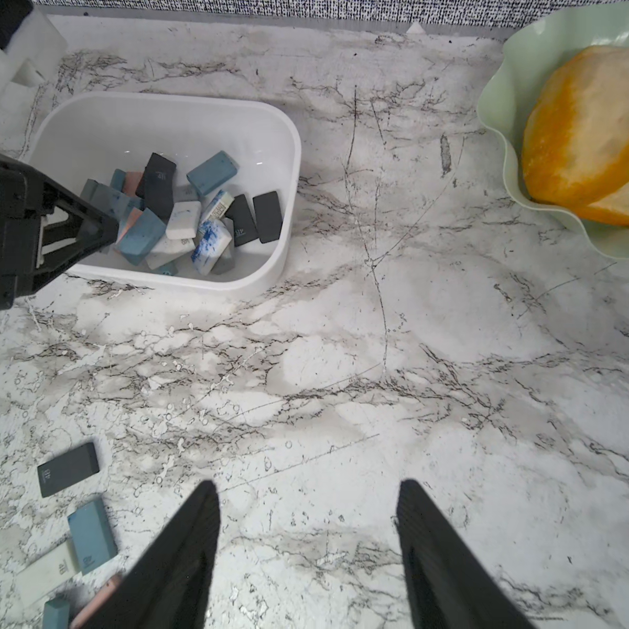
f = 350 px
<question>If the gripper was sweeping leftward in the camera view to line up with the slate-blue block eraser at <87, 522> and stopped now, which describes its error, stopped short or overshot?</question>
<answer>Stopped short.</answer>
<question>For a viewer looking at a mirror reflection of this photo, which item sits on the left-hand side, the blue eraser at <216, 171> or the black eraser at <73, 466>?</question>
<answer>The blue eraser.</answer>
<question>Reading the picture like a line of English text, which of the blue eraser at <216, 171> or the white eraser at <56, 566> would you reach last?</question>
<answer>The blue eraser.</answer>
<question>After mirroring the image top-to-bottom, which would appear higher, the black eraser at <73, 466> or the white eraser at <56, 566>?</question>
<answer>The white eraser.</answer>
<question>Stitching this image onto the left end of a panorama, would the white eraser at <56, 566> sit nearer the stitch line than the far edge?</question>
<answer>No.</answer>
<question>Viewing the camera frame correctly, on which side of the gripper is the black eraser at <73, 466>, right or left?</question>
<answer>Left.</answer>
